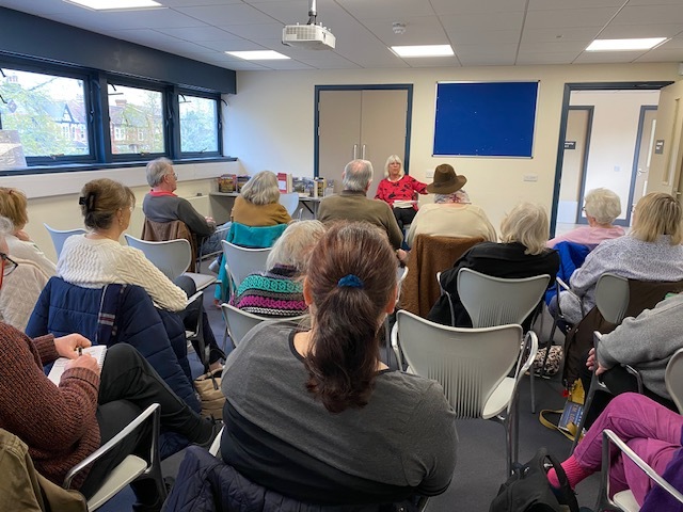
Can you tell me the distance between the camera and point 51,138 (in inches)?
186

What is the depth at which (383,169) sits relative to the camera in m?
7.03

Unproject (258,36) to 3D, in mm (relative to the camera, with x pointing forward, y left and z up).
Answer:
(4863, 801, 2124)

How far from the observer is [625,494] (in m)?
1.46

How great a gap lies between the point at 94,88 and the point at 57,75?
430 mm

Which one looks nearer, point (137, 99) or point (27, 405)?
point (27, 405)

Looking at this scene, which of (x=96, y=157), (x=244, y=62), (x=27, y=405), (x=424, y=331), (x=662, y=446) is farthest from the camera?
(x=244, y=62)

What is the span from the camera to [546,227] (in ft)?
8.68

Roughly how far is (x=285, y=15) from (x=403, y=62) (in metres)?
2.55

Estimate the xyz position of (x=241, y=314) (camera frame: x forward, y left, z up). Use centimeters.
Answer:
(204, 40, -24)

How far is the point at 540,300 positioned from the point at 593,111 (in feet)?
25.6

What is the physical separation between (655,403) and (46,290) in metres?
2.15

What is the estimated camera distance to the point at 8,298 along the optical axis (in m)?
2.04

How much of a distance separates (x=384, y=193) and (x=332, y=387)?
5498 millimetres

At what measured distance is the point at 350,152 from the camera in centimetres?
712

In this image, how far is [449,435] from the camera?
0.99 m

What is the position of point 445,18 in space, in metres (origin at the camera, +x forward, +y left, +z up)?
(4.00, -0.83, 1.89)

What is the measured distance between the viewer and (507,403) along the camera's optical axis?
1970 millimetres

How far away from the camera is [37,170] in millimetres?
4391

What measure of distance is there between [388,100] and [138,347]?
5.69m

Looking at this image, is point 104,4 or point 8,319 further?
point 104,4

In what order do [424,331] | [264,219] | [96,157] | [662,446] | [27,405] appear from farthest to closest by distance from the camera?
[96,157] > [264,219] > [424,331] > [662,446] > [27,405]

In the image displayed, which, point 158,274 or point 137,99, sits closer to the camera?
point 158,274
